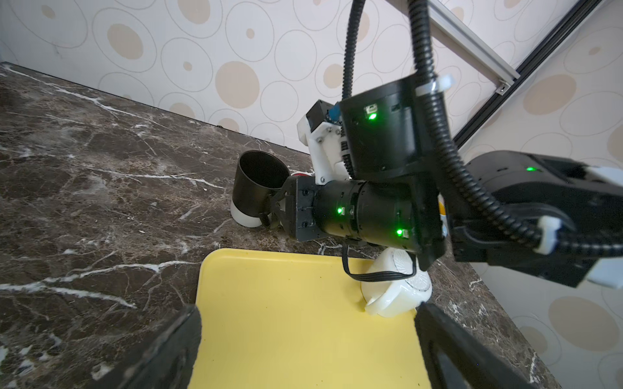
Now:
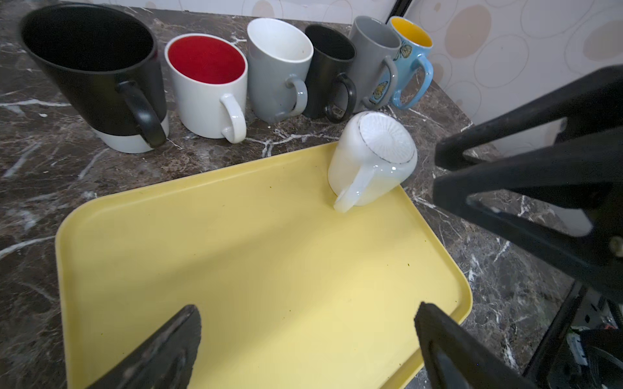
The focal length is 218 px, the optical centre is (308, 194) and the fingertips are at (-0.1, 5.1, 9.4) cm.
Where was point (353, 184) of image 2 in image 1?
[386, 293]
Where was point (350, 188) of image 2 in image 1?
[382, 296]
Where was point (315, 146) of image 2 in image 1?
[354, 258]
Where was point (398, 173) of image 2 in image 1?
[417, 297]
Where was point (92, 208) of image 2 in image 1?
[219, 253]
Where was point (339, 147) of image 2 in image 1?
[374, 264]
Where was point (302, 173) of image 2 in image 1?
[343, 274]
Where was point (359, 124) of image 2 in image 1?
[393, 253]
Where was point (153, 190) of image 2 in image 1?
[253, 253]
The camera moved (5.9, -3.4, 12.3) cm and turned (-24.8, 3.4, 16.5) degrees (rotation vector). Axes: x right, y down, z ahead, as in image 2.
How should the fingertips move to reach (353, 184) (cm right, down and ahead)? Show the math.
Same point in image 1: (386, 293)
Lens distortion: small, but non-square pixels can throw off triangulation
Depth by eye ≈ 22.4 cm
Right of the camera = (x - centre x) · depth / focal length = (353 - 308) · 22.4 / 218 = 4.6 cm
Down from the camera = (y - centre y) · depth / focal length = (184 - 194) · 22.4 / 218 = -1.0 cm
Offset = (right, down, depth) - fingertips = (4.6, -1.0, 22.4) - (-0.1, 5.1, 9.4) = (4.7, -6.1, 13.0) cm
Between the fingers? no
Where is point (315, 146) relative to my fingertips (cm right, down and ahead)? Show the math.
Same point in image 1: (354, 258)
Lens distortion: small, but non-square pixels can throw off triangulation
Depth by eye ≈ 31.8 cm
Right of the camera ≈ 1.0 cm
Down from the camera ≈ -6.6 cm
Offset = (right, down, depth) - fingertips = (1.0, -6.6, 31.8) - (-0.1, 5.1, 9.4) = (1.1, -11.7, 22.4) cm
Between the fingers? no
